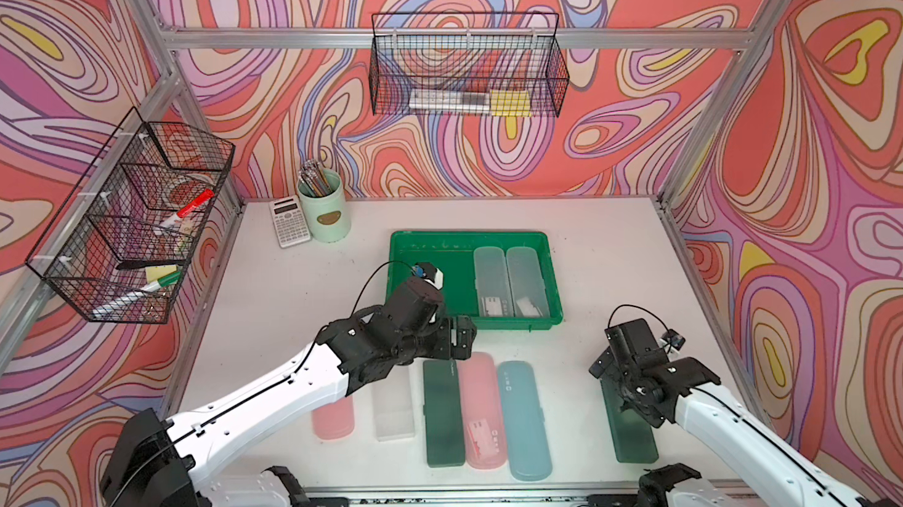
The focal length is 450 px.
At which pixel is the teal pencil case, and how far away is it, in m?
(528, 447), 0.822 m
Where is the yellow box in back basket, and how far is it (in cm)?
(518, 103), 93.8 cm
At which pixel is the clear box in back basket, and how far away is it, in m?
(443, 101), 0.835 m
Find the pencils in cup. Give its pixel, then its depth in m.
(311, 175), 1.039 m
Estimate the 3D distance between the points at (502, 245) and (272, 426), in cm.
75.2
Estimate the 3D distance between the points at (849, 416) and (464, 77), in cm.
92.9
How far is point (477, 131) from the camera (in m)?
1.110
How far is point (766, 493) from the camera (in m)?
0.471
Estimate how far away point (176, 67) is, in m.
0.944
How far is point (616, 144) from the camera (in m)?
1.151
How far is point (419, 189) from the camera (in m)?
1.247
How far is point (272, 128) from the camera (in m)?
1.095
